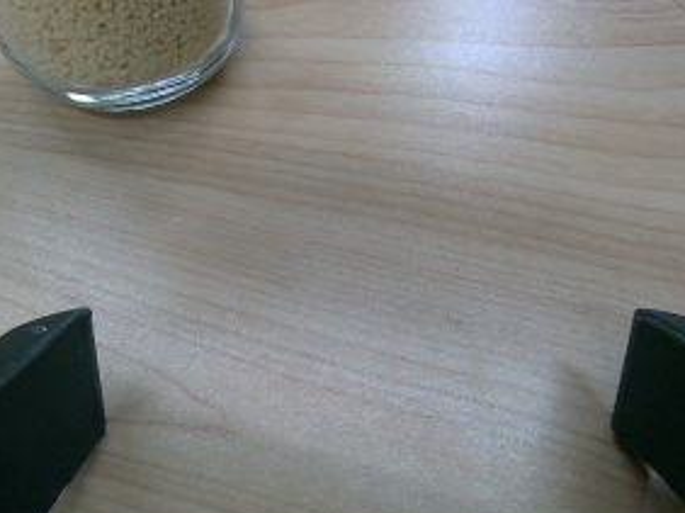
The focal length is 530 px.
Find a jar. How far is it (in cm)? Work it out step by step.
Location: (117, 54)
Edges: (6, 55), (227, 55)
Apparent span = 227 − 6 = 221 px
True span ≈ 4.8 cm
Depth = focal length × true span / apparent span = 530 × 4.8 / 221 = 11.5 cm
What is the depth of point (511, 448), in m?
0.093
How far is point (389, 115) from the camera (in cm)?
13.0
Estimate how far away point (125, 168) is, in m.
0.123
